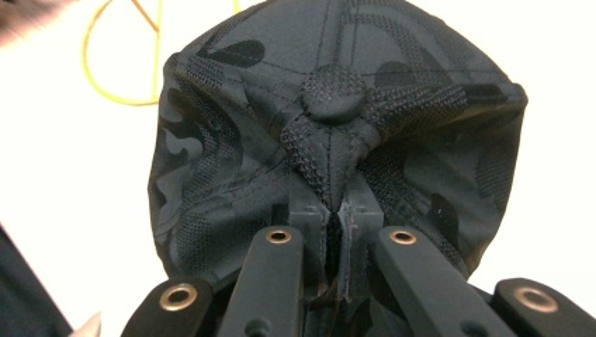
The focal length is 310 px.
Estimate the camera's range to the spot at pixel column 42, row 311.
227mm

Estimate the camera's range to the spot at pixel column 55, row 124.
276mm

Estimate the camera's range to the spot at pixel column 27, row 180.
264mm

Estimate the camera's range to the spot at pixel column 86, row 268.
231mm

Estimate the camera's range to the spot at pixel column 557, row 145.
200mm

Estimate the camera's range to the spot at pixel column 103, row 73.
283mm

